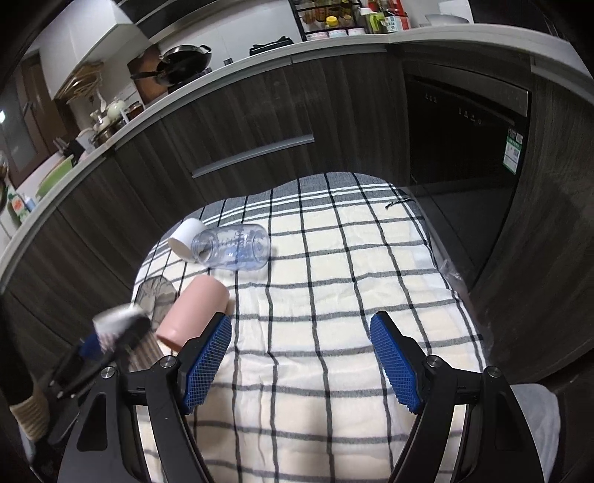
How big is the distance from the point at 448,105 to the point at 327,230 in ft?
1.68

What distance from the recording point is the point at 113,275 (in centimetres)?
79.4

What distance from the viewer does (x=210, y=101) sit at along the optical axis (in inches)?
27.84

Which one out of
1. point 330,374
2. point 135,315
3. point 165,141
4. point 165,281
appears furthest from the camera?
point 165,141

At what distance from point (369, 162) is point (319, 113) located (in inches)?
12.51

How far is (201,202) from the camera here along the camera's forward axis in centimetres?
108.1

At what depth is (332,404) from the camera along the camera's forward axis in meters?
0.20

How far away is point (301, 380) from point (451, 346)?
171 mm

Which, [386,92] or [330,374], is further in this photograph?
[386,92]

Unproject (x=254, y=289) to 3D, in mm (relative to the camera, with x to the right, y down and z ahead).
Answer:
(-67, 51, 326)

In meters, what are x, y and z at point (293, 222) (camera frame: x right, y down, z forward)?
(-0.013, -0.057, 0.405)

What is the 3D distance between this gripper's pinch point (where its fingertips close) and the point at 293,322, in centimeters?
15.4

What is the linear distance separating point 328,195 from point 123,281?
1.04 meters

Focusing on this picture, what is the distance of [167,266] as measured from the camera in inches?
16.56

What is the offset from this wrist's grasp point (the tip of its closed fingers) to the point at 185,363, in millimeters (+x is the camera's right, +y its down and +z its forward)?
(-47, 6, -55)

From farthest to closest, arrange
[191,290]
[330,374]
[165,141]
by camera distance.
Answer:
[165,141] → [191,290] → [330,374]

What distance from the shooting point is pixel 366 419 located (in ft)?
0.58

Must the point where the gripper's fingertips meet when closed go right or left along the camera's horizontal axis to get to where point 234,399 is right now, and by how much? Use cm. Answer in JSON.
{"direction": "left", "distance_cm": 7.7}

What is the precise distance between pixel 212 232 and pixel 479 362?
0.40 meters

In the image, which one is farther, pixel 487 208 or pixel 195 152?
pixel 195 152

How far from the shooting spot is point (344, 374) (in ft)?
0.70

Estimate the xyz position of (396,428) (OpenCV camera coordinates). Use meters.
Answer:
(0.093, 0.167, 0.159)

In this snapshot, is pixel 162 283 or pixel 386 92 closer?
pixel 162 283

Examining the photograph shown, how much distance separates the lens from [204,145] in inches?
33.64

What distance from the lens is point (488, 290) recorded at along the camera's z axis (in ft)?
1.47

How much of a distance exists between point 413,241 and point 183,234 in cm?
38.2

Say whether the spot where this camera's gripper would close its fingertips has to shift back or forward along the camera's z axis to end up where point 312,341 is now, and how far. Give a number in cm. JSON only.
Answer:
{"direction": "forward", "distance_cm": 12.3}
